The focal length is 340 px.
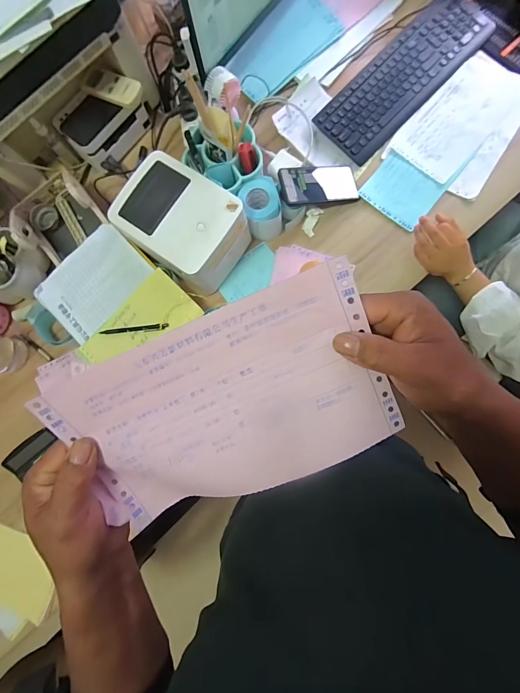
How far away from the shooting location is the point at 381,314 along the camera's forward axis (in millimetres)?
232

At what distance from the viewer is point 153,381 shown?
0.797 ft

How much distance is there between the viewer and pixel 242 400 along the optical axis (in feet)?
0.81

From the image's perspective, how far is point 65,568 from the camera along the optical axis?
24.6cm

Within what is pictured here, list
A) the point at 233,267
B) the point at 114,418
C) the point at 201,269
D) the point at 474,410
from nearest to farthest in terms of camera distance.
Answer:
1. the point at 474,410
2. the point at 114,418
3. the point at 201,269
4. the point at 233,267

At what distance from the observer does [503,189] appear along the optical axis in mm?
693

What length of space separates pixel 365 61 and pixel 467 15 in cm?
24.1

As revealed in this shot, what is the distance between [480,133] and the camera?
70.4 cm

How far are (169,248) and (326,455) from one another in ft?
1.56

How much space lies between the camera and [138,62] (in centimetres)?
69.1

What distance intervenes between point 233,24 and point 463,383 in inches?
31.38

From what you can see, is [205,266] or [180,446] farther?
[205,266]

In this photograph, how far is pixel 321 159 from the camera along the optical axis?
728 mm

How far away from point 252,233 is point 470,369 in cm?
55.0

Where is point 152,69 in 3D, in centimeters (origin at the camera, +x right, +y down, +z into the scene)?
(-23.9, -61.3, 74.4)

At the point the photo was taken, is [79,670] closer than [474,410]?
No

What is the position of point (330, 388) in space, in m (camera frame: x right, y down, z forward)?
(0.050, 0.030, 0.240)

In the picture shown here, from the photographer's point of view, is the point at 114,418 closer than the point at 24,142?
Yes

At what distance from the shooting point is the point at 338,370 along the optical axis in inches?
9.36

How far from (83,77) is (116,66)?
6.9 cm

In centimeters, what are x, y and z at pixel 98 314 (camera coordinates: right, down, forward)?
(-32.8, -6.4, 68.2)

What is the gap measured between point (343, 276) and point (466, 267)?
0.55 m

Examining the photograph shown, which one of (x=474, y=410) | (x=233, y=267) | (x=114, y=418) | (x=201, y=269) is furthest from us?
(x=233, y=267)
